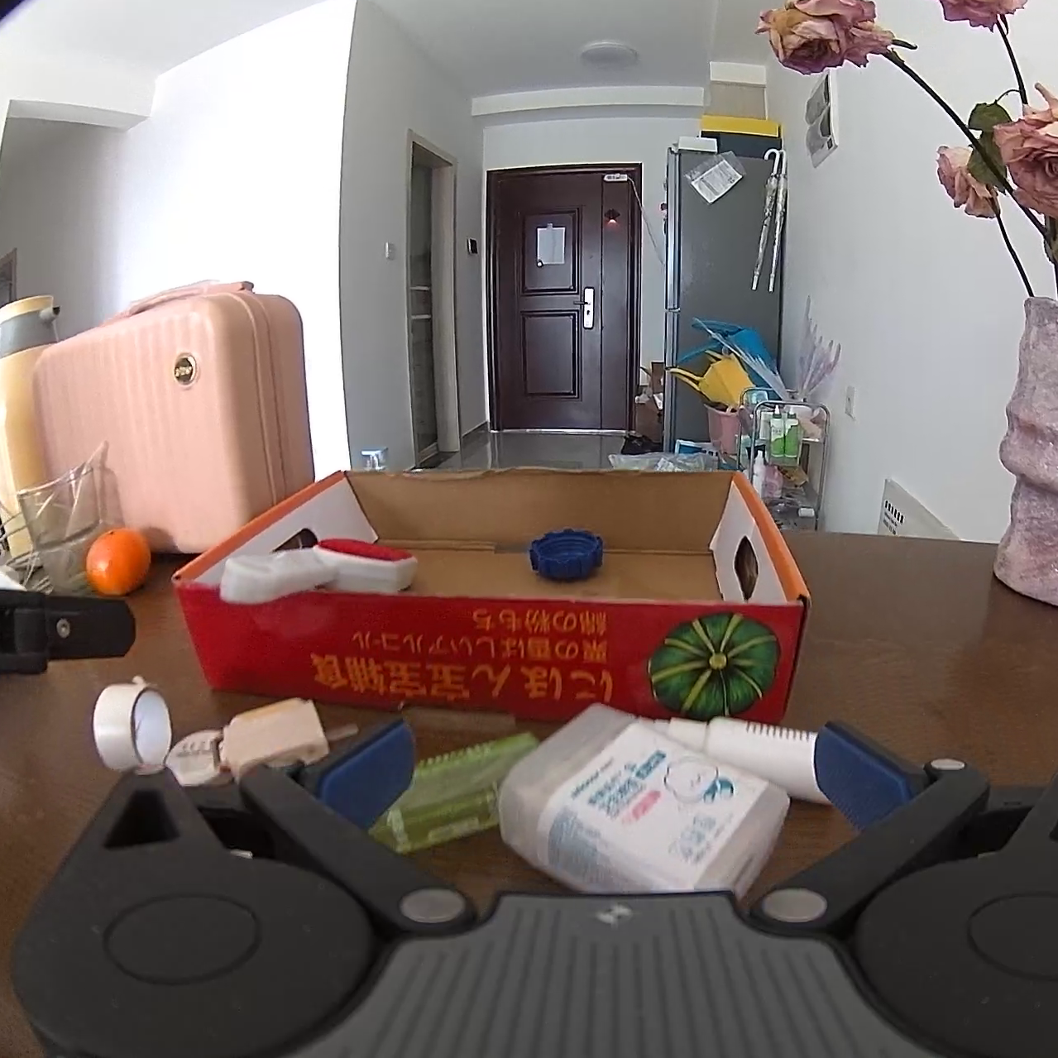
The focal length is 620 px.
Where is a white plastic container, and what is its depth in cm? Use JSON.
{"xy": [616, 809], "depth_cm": 18.7}
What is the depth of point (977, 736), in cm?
27.8
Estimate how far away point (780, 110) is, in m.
2.34
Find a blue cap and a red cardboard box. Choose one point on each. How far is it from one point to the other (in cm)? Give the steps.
Blue cap: pixel (562, 555), depth ≈ 44.6 cm
Red cardboard box: pixel (690, 615), depth ≈ 26.3 cm
Difference in the image plane ≈ 7.8 cm
Depth difference = 44.6 − 26.3 = 18.3 cm
Straight-line distance = √(difference in the image plane² + depth difference²) = √(7.8² + 18.3²) = 19.9 cm
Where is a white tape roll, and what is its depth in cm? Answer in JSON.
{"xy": [134, 731], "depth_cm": 21.6}
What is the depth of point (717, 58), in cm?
258.2
